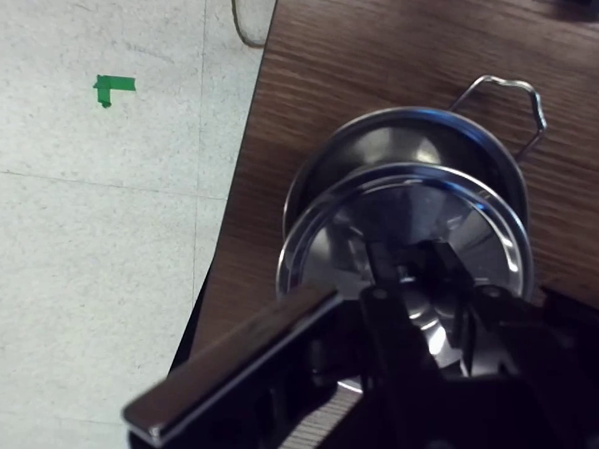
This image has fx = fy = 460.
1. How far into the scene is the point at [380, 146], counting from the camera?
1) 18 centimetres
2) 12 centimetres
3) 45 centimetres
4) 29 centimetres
1
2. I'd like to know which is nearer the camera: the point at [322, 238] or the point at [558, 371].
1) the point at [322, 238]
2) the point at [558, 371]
2
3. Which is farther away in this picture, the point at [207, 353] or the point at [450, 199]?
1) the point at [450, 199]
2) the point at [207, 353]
1
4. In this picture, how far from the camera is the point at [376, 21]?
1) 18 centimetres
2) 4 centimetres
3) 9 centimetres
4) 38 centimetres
1
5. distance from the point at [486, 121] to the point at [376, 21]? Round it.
6 centimetres
